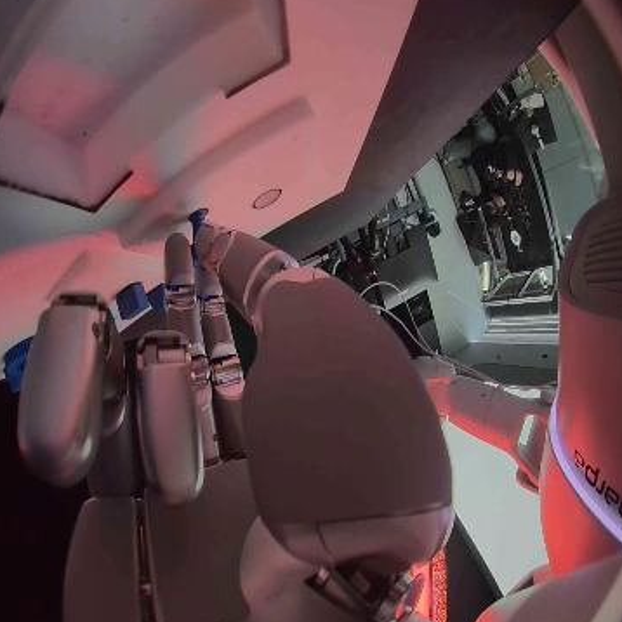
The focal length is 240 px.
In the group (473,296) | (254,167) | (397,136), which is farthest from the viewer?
(473,296)

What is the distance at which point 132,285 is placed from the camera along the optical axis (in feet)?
0.45

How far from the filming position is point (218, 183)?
10.4 cm

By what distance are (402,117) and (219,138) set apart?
15.1 cm

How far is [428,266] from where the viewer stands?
1479 millimetres

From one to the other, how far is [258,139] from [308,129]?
2.9 centimetres

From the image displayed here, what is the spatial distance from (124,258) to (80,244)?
0.04 meters

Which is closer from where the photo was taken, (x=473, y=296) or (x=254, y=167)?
(x=254, y=167)

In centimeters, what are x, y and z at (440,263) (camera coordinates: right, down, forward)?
(171.0, -49.7, 286.1)

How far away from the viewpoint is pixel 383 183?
13.15 inches

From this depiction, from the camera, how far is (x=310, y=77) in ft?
0.26

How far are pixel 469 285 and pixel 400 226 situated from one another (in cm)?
206.7

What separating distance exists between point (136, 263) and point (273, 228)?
0.16 m

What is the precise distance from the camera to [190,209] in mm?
109

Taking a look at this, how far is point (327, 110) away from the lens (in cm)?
10.6

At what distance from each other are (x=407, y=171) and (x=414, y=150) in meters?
0.08

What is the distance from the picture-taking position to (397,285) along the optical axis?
150.7cm

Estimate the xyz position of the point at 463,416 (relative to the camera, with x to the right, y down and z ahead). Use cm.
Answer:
(32.3, 16.7, 42.3)

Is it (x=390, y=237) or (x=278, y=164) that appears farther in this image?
(x=390, y=237)

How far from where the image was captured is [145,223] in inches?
3.66

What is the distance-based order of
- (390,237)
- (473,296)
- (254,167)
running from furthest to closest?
(473,296), (390,237), (254,167)

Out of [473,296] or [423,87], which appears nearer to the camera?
[423,87]

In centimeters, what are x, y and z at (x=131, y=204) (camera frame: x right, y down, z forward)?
(-8.0, -4.1, 8.1)
